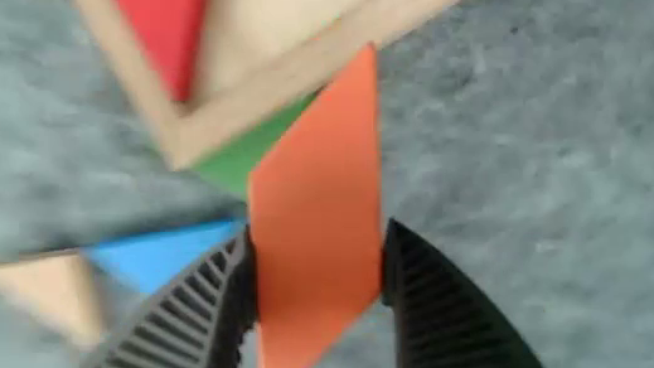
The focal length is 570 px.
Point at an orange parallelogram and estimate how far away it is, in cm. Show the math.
Position in the image: (321, 159)
Edges: (250, 231), (380, 227)
Size in the image = √((380 − 250)² + (231 − 227)²) = 130 px
Real size ≈ 2.7 cm
Distance from the camera = focal length × real size / size in the image = 570 × 2.7 / 130 = 11.8 cm
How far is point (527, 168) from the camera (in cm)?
15.3
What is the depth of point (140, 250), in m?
0.171
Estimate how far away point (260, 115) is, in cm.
14.7
